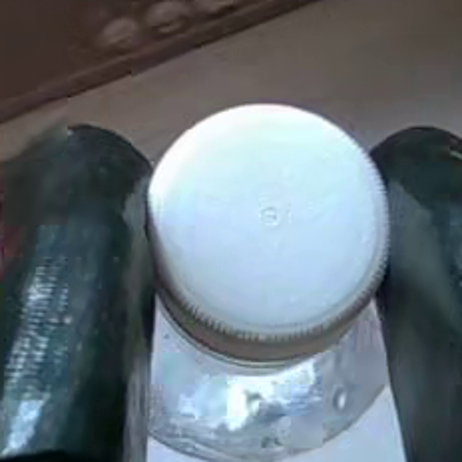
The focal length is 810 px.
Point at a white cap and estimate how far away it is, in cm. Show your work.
Pixel: (267, 200)
Edges: (267, 106), (267, 359)
Size in pixels = 359 - 106 = 253 px
Real size ≈ 2.8 cm
Distance = focal length * real size / size in pixels = 810 * 2.8 / 253 = 9.0 cm
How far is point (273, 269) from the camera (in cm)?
8.3
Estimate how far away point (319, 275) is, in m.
0.082
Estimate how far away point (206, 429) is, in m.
0.116
